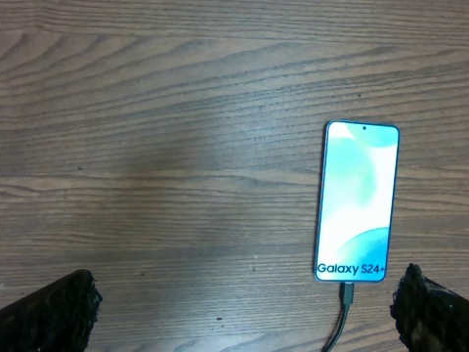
**What's the real length of the phone, longest dimension in inches?**
Around 6.1 in

**I need the width of the phone. In inches, please.**
Around 2.9 in

